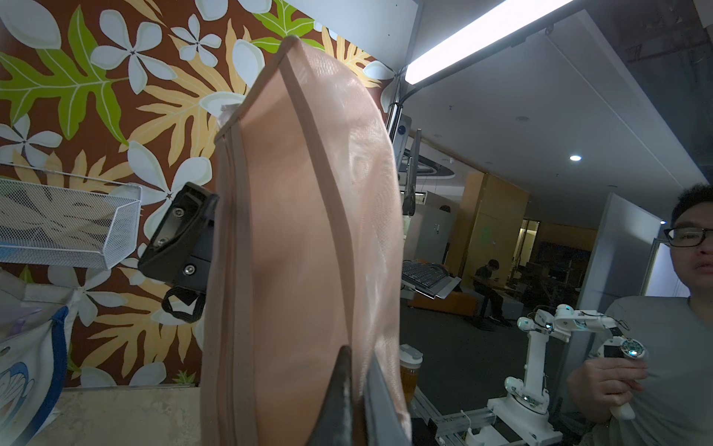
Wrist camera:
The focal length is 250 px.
How much farther pixel x=425, y=400 is than pixel x=373, y=112 from the camera: 62.9 cm.
Looking through the camera, pixel x=93, y=311 is about 56.9 cm away.
From where the picture was taken, pixel x=64, y=420 is about 46.0 cm away.
The camera is separated from pixel x=91, y=272 by 55.7 cm.
